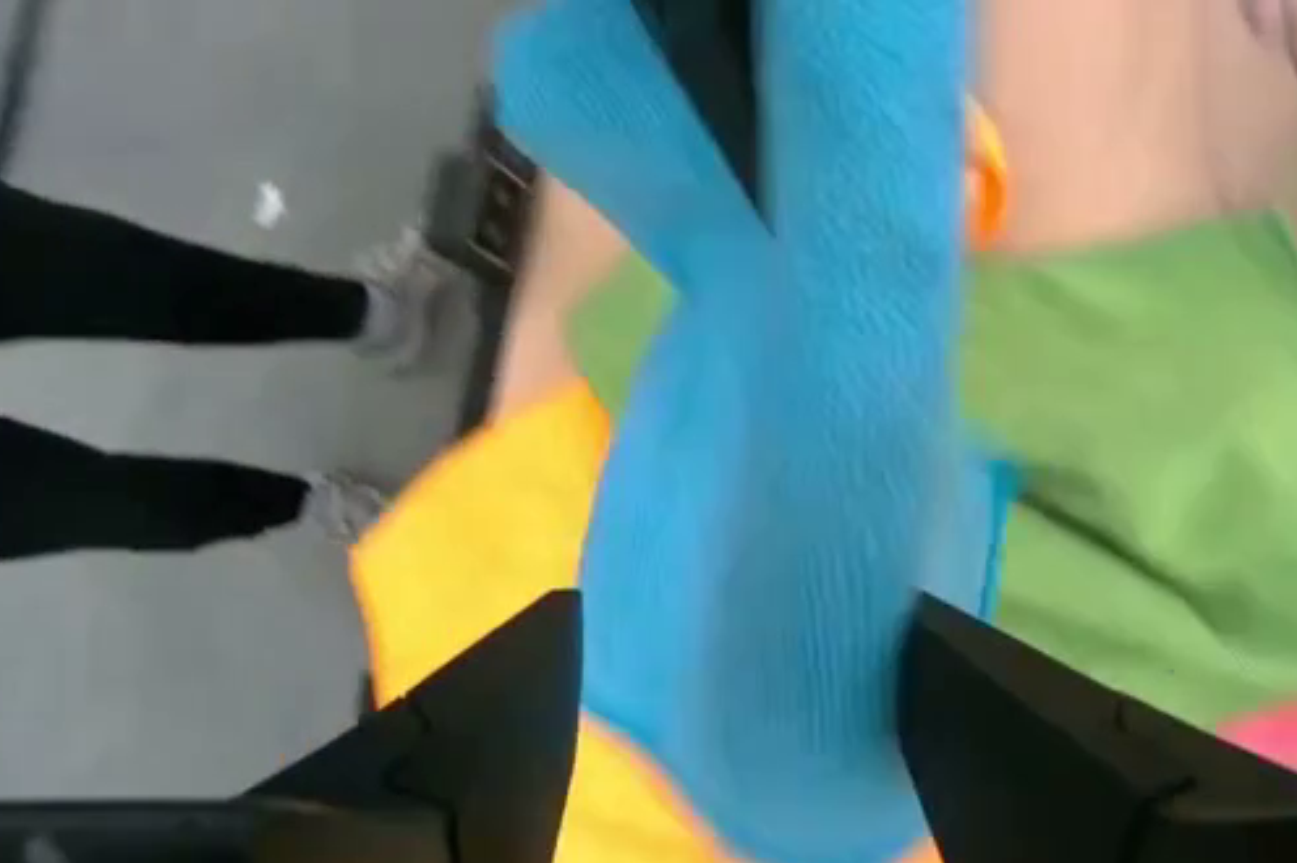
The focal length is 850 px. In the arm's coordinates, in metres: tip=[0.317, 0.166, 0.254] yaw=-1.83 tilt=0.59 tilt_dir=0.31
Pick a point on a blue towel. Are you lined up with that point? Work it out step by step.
Blue towel: at (788, 448)
Where the gripper would land: (746, 619)
Offset right in the image ~ 0.007 m
Offset up in the image ~ 0.020 m
Image right, in the arm's axes = (cos(yaw), sin(yaw)) = (cos(-1.83), sin(-1.83)) = (-0.256, -0.967)
Image up, in the arm's axes = (-sin(yaw), cos(yaw)) = (0.967, -0.256)
Move = offset right * image right + offset up * image up = 0.007 * (-0.256, -0.967) + 0.020 * (0.967, -0.256) = (0.018, -0.012) m
Target = tip + move = (0.317, 0.166) + (0.018, -0.012) = (0.335, 0.154) m
Distance to move = sqrt(0.018**2 + (-0.012)**2) = 0.022 m
Lined up (within 0.02 m)? 0.022 >= 0.02, so no
